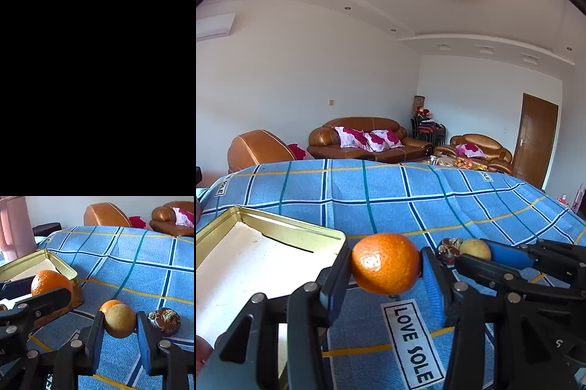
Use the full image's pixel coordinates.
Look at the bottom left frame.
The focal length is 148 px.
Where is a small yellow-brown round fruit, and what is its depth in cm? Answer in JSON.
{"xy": [120, 320], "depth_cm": 10.6}
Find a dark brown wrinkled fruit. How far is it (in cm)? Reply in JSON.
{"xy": [165, 321], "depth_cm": 16.9}
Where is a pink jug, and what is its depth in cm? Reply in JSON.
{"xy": [12, 228], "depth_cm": 35.5}
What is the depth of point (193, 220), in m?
2.016
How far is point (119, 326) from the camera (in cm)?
10.4
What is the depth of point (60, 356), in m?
0.065
